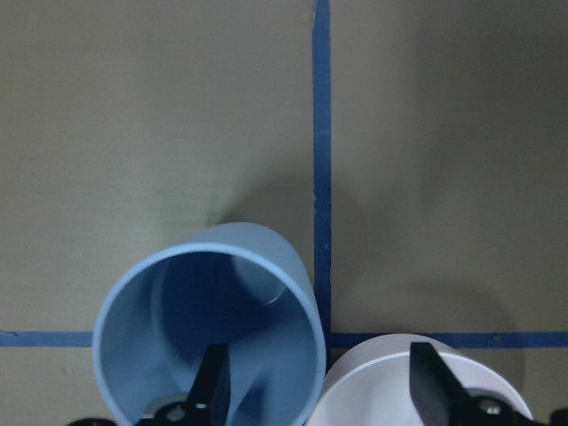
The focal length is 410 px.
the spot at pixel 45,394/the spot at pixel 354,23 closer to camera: the spot at pixel 354,23
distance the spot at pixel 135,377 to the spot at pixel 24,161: 156 millimetres
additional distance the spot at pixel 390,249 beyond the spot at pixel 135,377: 81 millimetres
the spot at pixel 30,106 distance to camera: 233 millimetres
